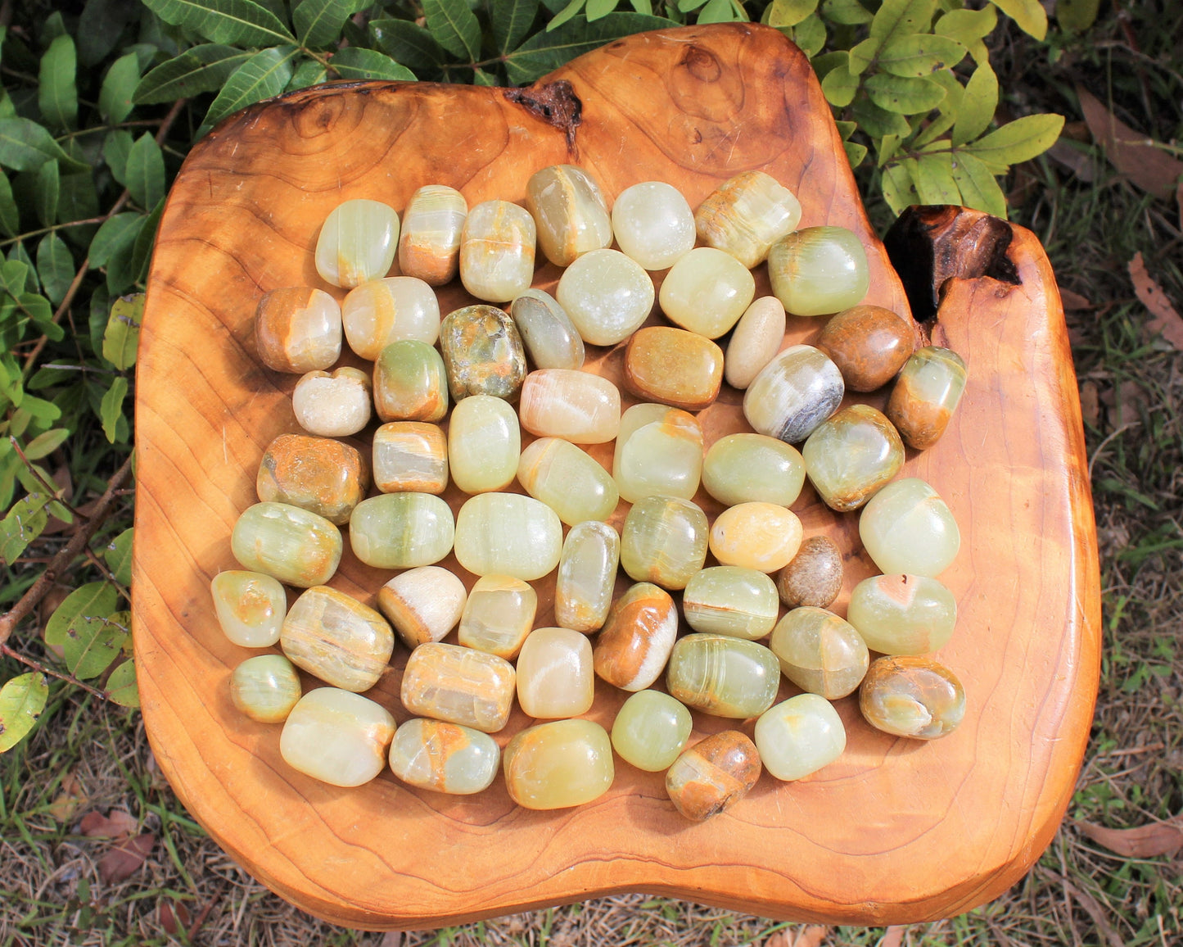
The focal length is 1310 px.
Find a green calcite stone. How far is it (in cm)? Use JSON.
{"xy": [286, 543], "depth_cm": 29.8}
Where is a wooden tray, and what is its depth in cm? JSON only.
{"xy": [629, 834], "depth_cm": 29.2}
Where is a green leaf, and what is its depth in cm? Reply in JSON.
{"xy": [574, 43], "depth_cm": 34.8}
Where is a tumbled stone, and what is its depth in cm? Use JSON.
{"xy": [723, 675], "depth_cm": 29.6}
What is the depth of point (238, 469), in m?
0.310
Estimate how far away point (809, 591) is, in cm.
30.7
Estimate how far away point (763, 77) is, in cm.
33.7
